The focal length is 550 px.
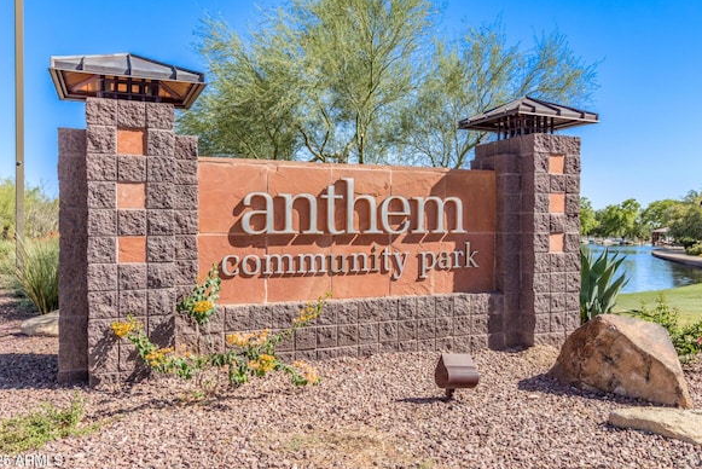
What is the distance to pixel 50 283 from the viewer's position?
915 cm

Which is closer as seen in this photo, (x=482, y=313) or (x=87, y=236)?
(x=87, y=236)

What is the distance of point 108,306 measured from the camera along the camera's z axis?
5408 mm

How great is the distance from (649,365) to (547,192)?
2.72 m

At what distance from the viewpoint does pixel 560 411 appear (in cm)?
477

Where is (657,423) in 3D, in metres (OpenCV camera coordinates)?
(2.34, 1.44, 4.17)

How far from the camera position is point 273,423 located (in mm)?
4392

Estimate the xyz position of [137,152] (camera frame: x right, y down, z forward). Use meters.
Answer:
(-2.12, -0.81, 5.51)

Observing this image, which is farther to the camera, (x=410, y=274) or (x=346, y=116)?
(x=346, y=116)

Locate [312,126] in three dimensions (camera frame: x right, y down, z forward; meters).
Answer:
(-1.05, -2.95, 15.02)

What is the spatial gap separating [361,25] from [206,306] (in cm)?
1005

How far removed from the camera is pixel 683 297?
42.2 feet

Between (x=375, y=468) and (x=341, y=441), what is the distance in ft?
1.68

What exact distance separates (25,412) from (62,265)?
4.79ft

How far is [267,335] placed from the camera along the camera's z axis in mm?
5991

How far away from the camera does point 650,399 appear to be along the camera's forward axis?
16.6 ft

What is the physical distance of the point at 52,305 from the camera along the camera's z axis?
9.26m

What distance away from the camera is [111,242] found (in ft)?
17.8

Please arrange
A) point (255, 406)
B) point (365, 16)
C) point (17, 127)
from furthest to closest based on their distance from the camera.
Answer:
point (365, 16)
point (17, 127)
point (255, 406)

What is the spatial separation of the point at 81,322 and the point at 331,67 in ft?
30.7

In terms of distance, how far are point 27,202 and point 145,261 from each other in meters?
26.8

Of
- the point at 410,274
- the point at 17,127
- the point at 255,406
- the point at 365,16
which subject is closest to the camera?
the point at 255,406

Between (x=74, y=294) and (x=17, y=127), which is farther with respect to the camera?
(x=17, y=127)
